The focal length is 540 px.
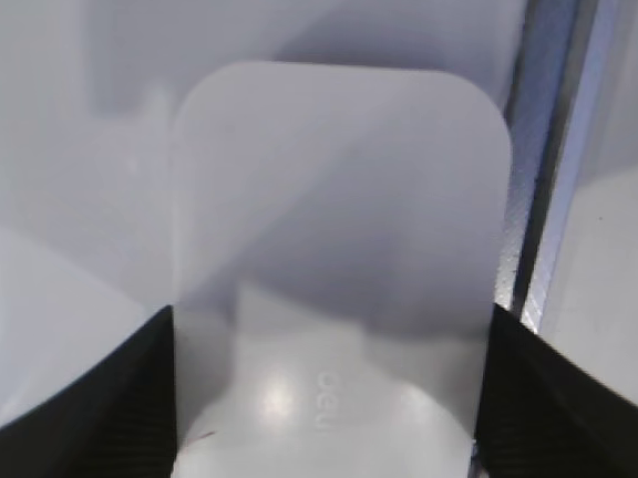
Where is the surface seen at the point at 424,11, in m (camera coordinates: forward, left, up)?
(0.117, -0.023, 0.050)

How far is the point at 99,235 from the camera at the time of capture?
5.49 inches

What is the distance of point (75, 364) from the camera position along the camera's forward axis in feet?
0.501

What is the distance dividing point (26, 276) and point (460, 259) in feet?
0.363

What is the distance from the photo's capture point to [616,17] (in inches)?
4.66

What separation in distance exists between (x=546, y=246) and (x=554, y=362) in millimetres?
47

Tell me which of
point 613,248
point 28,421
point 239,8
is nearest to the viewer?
point 28,421

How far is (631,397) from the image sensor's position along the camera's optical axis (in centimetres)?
16.0

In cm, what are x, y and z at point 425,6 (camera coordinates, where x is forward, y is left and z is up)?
(11.7, -2.3, 5.1)

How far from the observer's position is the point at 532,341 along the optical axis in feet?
0.320

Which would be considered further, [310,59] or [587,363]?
[587,363]

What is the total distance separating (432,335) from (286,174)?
0.042 meters

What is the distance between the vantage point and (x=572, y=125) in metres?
0.122

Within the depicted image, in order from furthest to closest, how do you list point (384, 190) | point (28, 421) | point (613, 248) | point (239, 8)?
1. point (613, 248)
2. point (239, 8)
3. point (384, 190)
4. point (28, 421)

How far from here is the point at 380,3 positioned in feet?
0.384

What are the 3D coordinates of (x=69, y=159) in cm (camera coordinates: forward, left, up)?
(13.3, 6.0, 1.9)

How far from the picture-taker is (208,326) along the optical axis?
105mm

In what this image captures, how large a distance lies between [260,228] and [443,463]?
0.062 metres

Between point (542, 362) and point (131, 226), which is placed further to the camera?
point (131, 226)

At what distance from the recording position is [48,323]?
0.487 ft

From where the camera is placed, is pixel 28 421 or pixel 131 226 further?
pixel 131 226

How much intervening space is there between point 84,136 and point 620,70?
0.423 feet

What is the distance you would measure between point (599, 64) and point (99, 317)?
0.138 m
